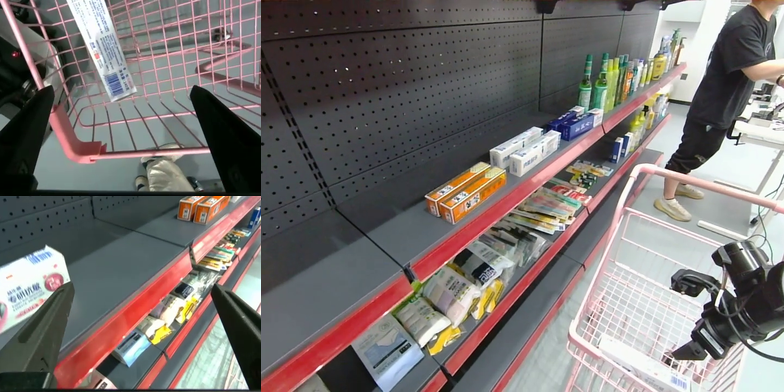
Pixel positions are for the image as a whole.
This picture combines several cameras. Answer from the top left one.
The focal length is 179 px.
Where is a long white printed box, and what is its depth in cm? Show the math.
Location: (99, 43)
Opposite edges: (89, 51), (118, 39)
Size in the image = √((118 - 89)² + (51 - 39)²) = 31 px
Physical size ≈ 4.1 cm
Depth = focal length · physical size / size in the image = 179 · 4.1 / 31 = 23.7 cm
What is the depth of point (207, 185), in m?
1.153
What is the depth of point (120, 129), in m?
1.041
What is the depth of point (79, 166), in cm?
119.4
